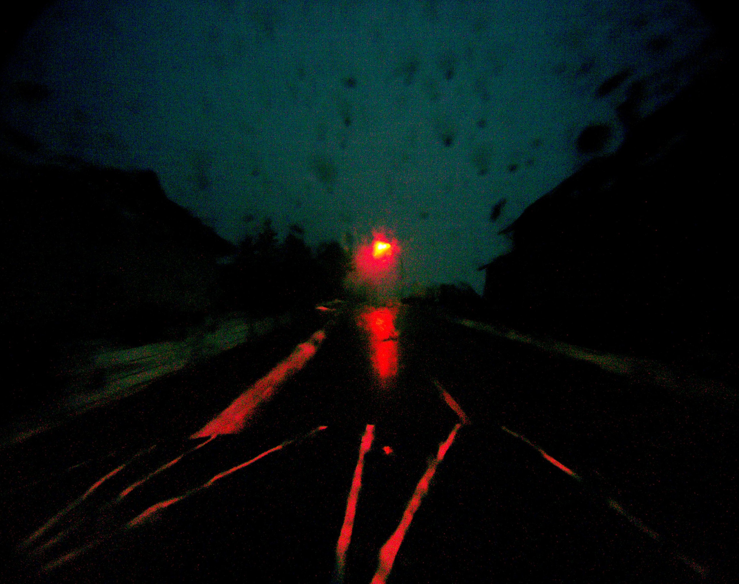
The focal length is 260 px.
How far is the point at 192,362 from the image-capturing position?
5181 mm

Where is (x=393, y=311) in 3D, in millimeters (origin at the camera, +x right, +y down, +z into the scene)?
(1780, 1346, 20879)

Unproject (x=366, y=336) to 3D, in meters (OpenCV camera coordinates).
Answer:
(-0.16, 1.56, 9.76)

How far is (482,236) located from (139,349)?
32.1ft

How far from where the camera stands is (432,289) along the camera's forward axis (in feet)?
122

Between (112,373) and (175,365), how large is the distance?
97cm

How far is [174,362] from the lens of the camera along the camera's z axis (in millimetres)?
5620

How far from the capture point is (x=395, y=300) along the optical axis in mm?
37150

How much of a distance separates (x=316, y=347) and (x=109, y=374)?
4401 mm

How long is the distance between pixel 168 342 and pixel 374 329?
7320 mm

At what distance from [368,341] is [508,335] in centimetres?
454

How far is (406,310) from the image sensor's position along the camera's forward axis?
70.2 ft

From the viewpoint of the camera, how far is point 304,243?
4797 centimetres

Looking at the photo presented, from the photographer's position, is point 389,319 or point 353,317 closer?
point 389,319

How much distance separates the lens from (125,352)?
24.5ft

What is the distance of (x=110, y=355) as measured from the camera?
6.91 m

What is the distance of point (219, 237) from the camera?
1936cm

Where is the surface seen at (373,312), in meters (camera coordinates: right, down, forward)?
(0.24, 1.41, 20.35)

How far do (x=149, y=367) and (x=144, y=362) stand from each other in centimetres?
64
